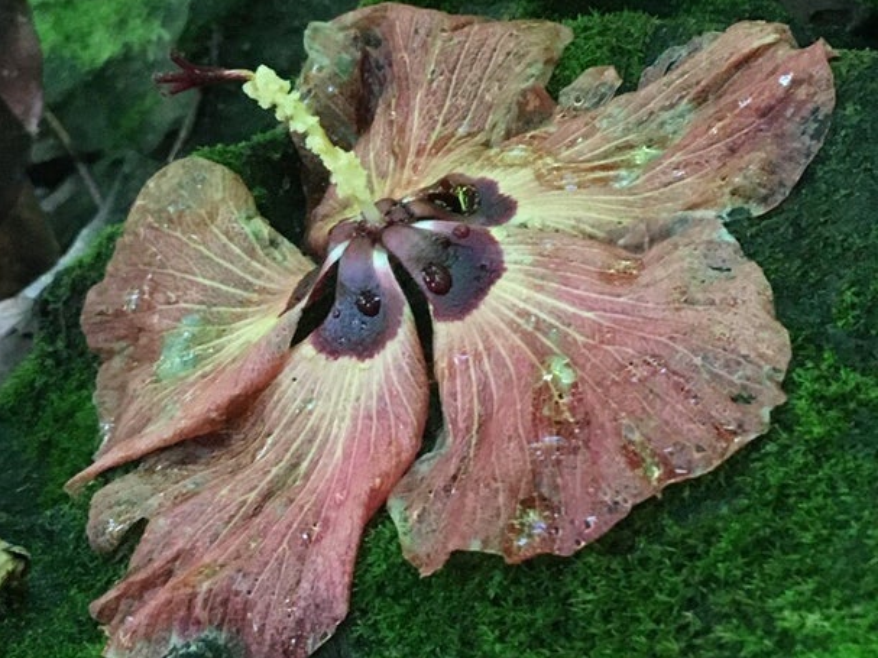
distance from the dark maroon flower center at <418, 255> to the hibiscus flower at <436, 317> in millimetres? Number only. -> 10
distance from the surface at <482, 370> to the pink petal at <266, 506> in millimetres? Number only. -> 29
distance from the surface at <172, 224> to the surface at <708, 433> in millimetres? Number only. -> 86
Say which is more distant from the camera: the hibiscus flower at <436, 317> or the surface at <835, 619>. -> hibiscus flower at <436, 317>
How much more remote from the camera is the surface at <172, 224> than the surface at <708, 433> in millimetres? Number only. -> 56
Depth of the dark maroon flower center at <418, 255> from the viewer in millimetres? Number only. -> 221
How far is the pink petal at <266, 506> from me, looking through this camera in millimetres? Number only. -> 207
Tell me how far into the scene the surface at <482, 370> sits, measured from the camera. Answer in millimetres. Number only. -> 206
